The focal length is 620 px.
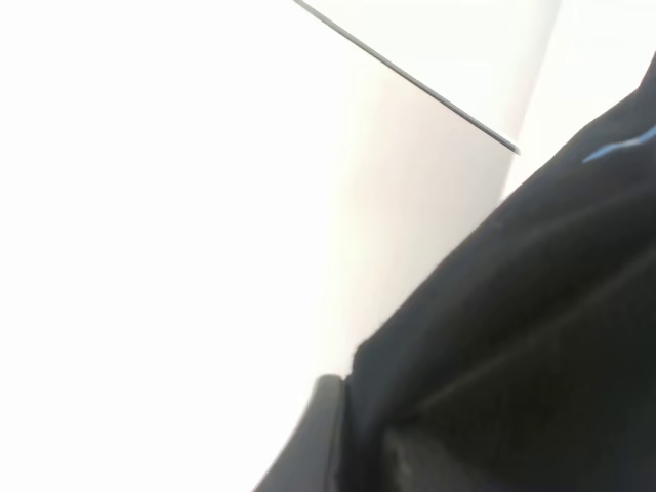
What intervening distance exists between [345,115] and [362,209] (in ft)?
0.24

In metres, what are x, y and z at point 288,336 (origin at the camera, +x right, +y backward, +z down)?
(-0.031, -0.430, 0.060)

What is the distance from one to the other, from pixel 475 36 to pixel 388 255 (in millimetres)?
190

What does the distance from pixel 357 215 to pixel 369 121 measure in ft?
0.24

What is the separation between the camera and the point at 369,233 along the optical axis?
0.47m

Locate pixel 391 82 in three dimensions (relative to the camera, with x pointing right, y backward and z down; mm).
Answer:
(45, -489, -131)

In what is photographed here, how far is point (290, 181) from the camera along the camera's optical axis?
17.38 inches

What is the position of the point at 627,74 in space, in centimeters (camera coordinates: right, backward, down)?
(18.5, -39.4, -11.0)

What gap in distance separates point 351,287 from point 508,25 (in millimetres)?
237

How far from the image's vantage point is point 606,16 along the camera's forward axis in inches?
16.68

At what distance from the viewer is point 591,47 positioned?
1.390 feet

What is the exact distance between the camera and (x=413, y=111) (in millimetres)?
499

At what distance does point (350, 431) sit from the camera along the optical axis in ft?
0.32

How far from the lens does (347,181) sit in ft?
1.54

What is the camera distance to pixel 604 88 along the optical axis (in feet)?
1.30

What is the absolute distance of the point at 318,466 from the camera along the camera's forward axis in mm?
87
